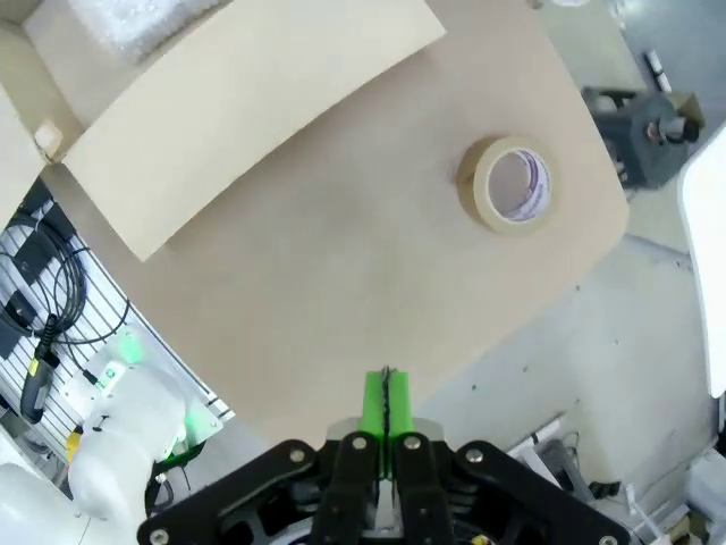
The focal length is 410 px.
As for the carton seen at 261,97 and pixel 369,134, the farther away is pixel 369,134.
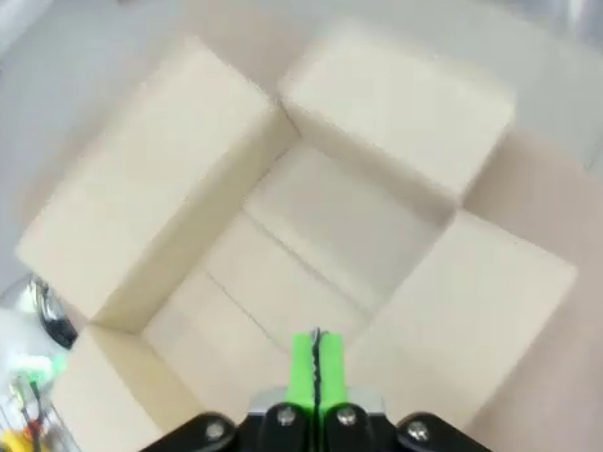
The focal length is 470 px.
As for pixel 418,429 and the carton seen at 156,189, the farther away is the carton seen at 156,189.
